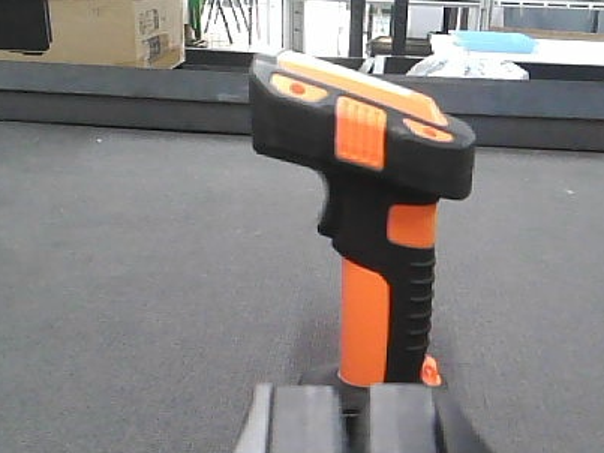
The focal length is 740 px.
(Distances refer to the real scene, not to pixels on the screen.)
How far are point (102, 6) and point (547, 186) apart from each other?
604mm

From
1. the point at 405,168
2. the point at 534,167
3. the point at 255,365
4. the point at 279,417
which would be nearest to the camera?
the point at 279,417

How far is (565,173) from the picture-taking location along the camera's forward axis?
0.816 m

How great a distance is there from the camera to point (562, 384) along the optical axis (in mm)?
417

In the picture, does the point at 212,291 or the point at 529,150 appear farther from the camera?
the point at 529,150

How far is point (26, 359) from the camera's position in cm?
44.8

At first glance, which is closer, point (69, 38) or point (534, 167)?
point (534, 167)

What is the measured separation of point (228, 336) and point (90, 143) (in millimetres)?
508

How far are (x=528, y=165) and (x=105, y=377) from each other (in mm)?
576

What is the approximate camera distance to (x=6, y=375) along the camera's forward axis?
43.3 centimetres

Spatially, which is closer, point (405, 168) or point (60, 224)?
point (405, 168)

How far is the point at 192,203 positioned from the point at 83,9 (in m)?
0.408

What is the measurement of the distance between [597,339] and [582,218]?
24.0 cm

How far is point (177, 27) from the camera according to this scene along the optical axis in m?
1.198

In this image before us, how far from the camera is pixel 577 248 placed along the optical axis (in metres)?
0.611

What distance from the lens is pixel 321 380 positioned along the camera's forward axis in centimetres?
38.0

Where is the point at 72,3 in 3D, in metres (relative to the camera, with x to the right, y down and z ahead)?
(-0.292, -0.285, 0.980)

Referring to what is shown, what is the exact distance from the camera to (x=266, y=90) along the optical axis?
0.299 metres

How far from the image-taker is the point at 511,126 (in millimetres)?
911

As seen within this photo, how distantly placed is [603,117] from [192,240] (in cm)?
55.2

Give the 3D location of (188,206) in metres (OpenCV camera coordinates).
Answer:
(-0.107, -0.019, 0.708)

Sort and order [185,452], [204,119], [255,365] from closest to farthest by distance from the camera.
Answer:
1. [185,452]
2. [255,365]
3. [204,119]

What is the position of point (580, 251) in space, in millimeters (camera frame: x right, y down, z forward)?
(234, 21, 607)
